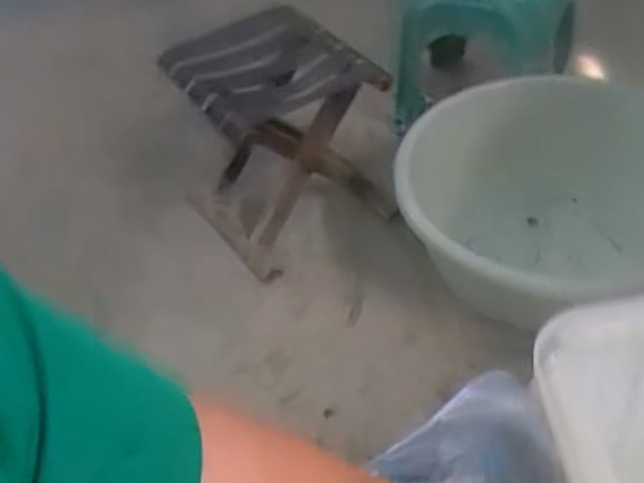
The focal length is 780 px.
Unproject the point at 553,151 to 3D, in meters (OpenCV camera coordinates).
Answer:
(0.392, -0.152, 1.313)

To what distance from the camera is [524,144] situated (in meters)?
1.321

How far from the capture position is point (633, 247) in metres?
1.357

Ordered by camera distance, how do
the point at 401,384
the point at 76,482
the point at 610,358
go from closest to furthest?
the point at 76,482
the point at 610,358
the point at 401,384

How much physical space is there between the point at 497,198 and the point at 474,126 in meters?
0.146

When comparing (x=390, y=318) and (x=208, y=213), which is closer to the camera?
(x=390, y=318)

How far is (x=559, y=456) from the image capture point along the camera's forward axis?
1.727 ft

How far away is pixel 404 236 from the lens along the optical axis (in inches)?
56.82

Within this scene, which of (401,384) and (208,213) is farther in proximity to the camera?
(208,213)

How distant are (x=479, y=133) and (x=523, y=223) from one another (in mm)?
192

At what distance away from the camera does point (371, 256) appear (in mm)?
1514

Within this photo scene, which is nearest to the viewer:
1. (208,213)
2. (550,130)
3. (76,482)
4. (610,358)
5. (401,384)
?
(76,482)

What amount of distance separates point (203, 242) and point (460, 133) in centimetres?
54.2

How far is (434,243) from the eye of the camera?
3.712ft

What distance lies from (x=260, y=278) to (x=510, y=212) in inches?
18.24

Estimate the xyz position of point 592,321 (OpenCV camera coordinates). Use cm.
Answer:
(19.3, 5.7, 55.5)

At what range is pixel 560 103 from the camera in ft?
4.129

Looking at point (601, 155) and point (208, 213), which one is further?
point (208, 213)

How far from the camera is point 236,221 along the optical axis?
144.2cm

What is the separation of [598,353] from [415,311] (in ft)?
2.160

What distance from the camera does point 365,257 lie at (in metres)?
1.526

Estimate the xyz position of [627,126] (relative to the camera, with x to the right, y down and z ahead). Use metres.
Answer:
(0.492, -0.185, 1.248)

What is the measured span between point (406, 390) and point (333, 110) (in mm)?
453
